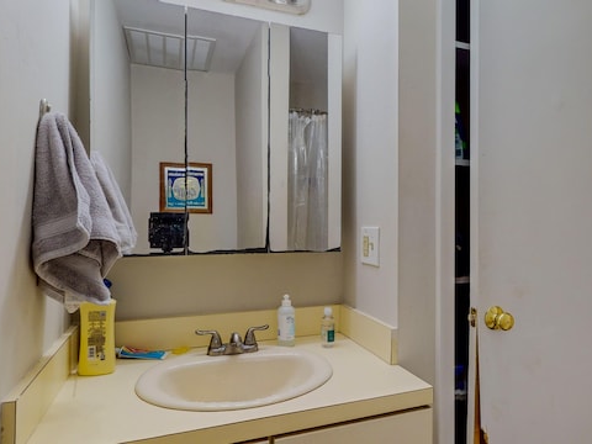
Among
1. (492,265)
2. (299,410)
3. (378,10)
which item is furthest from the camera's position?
(378,10)

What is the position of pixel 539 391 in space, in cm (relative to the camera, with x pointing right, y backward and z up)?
(69, -112, -48)

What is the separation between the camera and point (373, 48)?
1.30 m

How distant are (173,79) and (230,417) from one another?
100 cm

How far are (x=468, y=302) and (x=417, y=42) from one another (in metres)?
0.80

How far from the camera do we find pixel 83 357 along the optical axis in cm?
114

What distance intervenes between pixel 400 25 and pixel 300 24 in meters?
0.46

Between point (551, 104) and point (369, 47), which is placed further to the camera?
point (369, 47)

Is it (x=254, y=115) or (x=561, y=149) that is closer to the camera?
(x=561, y=149)

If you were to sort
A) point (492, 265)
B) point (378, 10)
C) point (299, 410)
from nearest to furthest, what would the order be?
point (299, 410)
point (492, 265)
point (378, 10)

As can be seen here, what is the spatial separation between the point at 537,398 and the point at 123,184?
1360mm

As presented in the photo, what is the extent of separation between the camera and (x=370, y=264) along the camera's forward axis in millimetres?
1307

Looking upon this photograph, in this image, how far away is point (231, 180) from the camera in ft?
4.52

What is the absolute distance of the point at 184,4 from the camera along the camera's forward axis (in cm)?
134

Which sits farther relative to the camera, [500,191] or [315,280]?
[315,280]

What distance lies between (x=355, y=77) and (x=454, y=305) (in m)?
0.83

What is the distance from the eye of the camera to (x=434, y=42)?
1.18m

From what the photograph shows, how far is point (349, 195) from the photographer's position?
4.82 feet

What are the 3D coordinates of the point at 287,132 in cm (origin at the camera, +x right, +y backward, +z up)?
(-3, -142, 31)

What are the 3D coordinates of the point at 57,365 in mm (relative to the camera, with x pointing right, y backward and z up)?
(-553, -995, -335)

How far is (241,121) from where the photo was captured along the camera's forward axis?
4.54 feet

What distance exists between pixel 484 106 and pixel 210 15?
90 cm

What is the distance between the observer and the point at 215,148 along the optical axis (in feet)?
4.46
